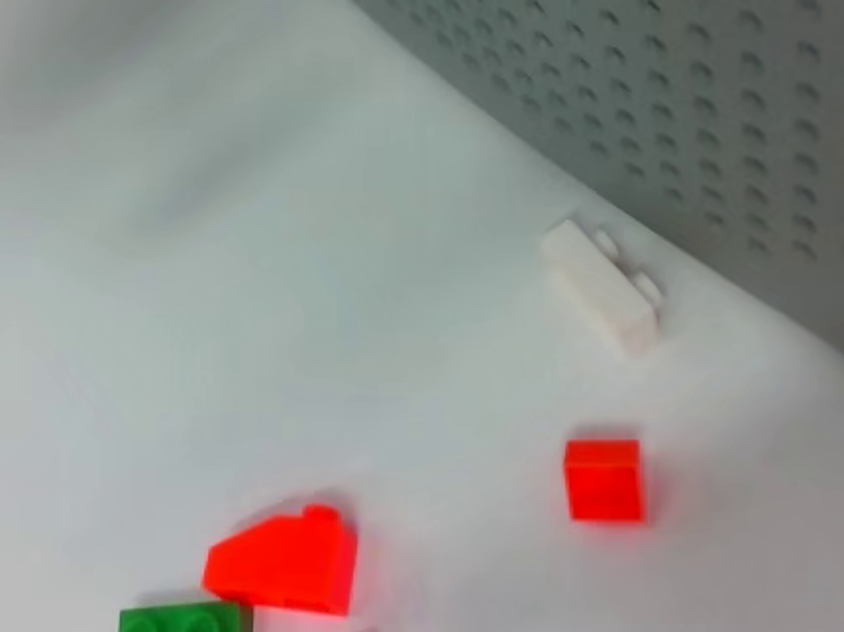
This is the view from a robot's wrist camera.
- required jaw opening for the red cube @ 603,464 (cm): 1.6
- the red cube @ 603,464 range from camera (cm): 26.0
